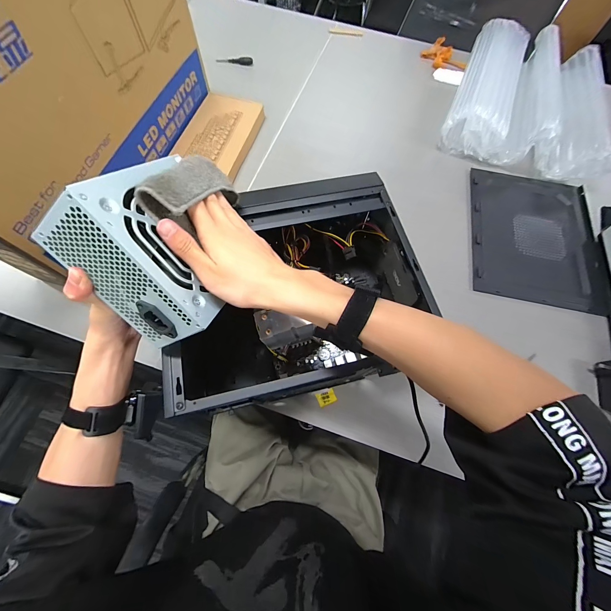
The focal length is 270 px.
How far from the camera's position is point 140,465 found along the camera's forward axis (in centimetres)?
102.7

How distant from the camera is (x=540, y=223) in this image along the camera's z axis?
608 mm

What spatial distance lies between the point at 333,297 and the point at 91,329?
284mm

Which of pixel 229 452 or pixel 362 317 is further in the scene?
pixel 229 452

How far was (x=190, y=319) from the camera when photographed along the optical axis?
25.8 cm

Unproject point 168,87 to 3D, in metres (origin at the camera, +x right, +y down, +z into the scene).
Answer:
(-0.287, -0.456, 0.567)

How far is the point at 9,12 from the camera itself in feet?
0.998

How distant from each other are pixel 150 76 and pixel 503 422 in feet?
2.453

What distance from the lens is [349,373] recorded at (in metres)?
0.330

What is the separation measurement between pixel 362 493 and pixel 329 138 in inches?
34.06

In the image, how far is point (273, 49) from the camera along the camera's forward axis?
2.707 ft

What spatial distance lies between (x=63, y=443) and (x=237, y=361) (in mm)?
236

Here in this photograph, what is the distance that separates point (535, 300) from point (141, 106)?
32.98 inches

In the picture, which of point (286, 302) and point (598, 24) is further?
point (598, 24)

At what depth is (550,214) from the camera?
2.012ft

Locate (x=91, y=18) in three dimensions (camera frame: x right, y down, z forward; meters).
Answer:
(-0.306, -0.411, 0.388)

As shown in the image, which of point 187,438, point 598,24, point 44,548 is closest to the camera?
point 44,548

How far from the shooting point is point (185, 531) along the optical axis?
0.602 m

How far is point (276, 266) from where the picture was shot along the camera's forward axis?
0.851 feet

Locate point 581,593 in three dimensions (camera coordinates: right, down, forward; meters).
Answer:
(0.145, 0.151, 0.142)

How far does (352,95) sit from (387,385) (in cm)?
80.3

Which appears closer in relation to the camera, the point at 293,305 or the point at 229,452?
the point at 293,305

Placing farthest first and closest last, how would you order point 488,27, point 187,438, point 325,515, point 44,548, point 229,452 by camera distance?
point 187,438, point 488,27, point 229,452, point 325,515, point 44,548
